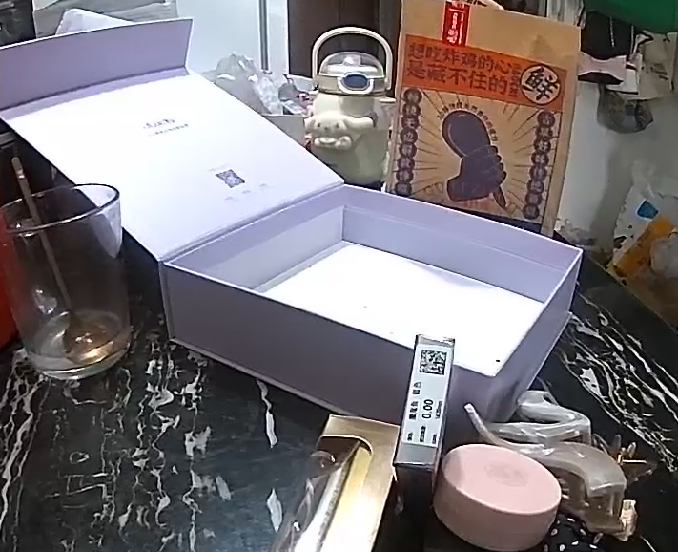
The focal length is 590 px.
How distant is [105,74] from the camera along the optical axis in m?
0.498

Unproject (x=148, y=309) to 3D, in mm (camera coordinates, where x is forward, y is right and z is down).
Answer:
(430, -144, 23)

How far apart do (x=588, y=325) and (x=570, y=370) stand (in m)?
0.080

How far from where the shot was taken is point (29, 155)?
436mm

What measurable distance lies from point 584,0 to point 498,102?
175.1cm

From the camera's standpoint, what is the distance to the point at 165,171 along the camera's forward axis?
436 millimetres

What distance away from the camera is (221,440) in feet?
0.983

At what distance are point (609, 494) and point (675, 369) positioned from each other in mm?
256

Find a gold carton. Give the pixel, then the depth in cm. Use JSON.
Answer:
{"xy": [324, 543], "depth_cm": 19.0}

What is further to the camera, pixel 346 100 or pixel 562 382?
pixel 346 100

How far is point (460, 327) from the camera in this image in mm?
417

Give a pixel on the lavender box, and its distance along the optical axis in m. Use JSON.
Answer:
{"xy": [371, 295], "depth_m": 0.454}

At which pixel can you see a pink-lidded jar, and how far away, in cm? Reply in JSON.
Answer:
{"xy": [495, 515], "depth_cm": 19.0}

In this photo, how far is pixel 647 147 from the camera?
2.176 meters

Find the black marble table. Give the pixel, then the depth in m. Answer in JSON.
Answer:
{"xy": [133, 543], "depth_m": 0.231}

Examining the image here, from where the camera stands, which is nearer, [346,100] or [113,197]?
[113,197]

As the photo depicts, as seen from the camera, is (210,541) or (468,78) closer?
(210,541)

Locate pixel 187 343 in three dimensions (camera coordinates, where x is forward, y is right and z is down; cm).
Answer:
(38.2, -10.1, 4.4)

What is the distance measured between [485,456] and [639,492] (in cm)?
12.8

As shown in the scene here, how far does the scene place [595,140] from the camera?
2.140 meters

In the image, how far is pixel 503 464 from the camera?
21.7cm

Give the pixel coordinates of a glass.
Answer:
(66, 277)
